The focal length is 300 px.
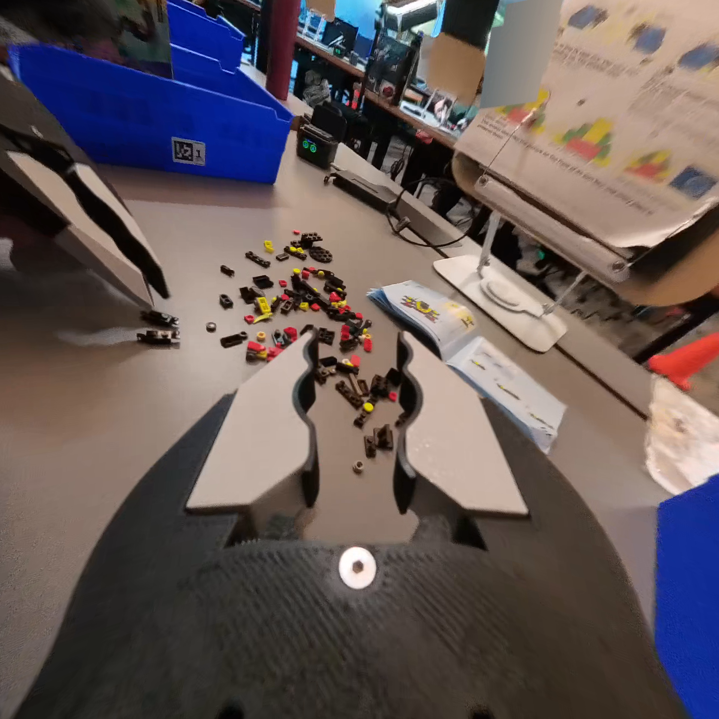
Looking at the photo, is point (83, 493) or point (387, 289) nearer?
point (83, 493)

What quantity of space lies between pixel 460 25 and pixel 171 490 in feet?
7.57

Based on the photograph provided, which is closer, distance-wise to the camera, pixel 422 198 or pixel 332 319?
pixel 332 319

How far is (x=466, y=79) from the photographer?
5.274 ft

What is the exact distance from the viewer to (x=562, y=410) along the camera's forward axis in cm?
36.1

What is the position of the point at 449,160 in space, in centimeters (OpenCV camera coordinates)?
(62.7, -138.7, 209.9)

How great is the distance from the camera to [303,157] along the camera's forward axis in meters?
0.65

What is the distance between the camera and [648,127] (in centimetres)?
32.3

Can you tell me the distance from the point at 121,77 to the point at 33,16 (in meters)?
0.22

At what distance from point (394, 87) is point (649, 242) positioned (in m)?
2.11

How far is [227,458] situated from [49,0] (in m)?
0.24

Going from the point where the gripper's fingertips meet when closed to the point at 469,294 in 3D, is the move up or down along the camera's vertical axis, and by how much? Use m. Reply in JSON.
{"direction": "up", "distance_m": 0.089}

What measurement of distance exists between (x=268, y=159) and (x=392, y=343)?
0.36 meters

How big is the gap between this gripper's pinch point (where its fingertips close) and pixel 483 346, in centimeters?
28.4

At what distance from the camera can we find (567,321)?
55.6cm

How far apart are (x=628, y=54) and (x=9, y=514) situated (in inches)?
25.42

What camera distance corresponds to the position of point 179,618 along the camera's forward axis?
44 mm

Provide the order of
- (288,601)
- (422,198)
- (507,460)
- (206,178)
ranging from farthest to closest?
(422,198) → (206,178) → (507,460) → (288,601)

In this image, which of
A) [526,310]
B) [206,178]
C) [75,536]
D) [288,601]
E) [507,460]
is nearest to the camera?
[288,601]

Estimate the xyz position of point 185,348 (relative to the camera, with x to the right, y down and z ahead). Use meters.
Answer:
(-0.137, -0.008, 0.238)

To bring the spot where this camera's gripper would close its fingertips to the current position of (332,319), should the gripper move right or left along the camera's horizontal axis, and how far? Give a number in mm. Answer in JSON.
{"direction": "left", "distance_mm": 29}

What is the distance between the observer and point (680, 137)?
0.31m

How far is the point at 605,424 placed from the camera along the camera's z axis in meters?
0.38

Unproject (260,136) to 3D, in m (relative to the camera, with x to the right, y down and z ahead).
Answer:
(-0.142, -0.320, 0.433)

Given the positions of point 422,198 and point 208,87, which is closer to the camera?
point 208,87

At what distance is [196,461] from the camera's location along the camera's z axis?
0.07 meters

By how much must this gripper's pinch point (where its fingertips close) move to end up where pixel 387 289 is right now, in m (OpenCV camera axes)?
(0.035, -0.075, 0.232)
